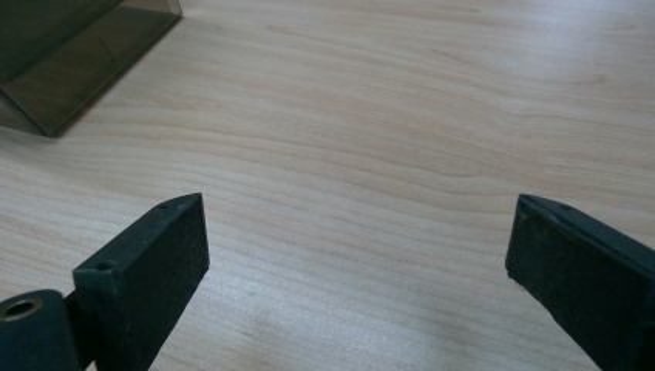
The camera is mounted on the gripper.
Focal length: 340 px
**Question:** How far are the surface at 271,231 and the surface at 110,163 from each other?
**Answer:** Close to 0.096 meters.

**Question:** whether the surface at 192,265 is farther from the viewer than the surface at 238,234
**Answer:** Nope.

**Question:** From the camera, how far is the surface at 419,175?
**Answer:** Approximately 0.159 meters.

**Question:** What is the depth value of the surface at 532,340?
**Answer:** The surface at 532,340 sits about 0.116 meters away.

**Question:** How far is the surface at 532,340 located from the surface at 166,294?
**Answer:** 0.119 meters

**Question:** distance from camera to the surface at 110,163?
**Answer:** The surface at 110,163 sits about 0.172 meters away.

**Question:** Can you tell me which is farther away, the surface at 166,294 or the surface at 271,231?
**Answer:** The surface at 271,231.

